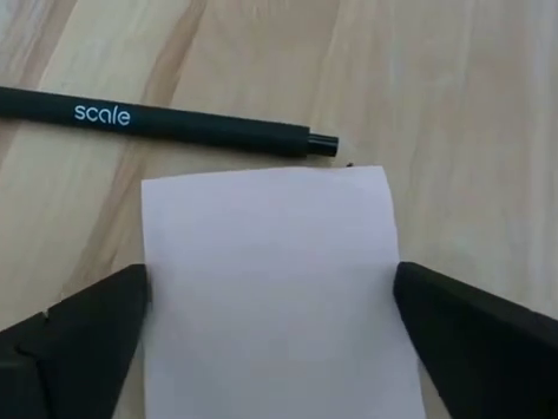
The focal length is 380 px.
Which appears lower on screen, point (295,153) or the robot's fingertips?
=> The robot's fingertips.
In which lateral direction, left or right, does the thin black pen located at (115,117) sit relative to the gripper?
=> Left.
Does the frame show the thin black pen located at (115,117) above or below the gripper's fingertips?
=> Above.
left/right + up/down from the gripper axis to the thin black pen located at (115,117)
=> 4.5 cm to the left, then 4.3 cm up.
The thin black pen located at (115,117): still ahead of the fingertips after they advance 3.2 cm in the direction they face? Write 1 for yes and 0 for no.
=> 0
